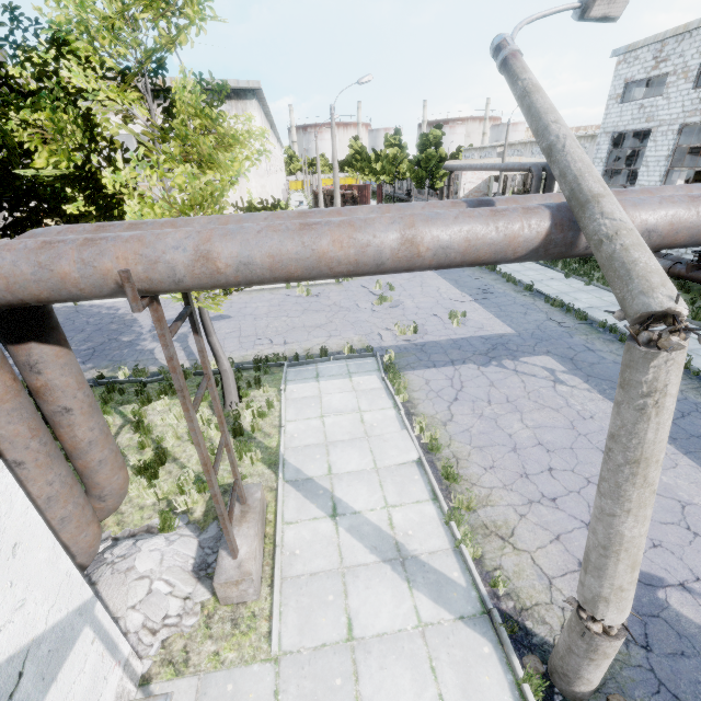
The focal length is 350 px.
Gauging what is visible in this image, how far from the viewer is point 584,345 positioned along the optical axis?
12.0 m

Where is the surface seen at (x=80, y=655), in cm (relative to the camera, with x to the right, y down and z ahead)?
(-279, 315, 362)

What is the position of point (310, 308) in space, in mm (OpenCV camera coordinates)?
(-1870, -1972, 16391)

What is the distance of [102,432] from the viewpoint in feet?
16.7

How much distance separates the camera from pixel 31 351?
4.21 m

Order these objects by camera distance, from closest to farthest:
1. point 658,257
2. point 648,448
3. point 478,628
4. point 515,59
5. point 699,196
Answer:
point 648,448 → point 699,196 → point 515,59 → point 478,628 → point 658,257

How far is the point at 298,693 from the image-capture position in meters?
4.41

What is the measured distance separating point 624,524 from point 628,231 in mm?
2605

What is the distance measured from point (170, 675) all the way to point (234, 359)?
8.78m

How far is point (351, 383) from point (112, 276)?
799 cm

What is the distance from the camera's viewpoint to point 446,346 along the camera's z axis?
40.7ft

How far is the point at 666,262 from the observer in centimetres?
1596

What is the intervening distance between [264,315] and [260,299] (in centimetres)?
239

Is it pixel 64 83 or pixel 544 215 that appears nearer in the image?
pixel 544 215

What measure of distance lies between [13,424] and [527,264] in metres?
23.4

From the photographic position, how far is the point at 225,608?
17.4 ft

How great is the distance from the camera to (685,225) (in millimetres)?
3639

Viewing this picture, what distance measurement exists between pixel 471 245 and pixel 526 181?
181 feet

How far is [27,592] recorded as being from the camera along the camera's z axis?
309 centimetres

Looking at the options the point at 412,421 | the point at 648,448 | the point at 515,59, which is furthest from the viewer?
the point at 412,421

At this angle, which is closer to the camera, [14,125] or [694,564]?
[694,564]

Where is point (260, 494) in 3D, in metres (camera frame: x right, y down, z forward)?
(-1.65, 2.63, 6.41)

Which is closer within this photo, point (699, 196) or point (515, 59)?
point (699, 196)
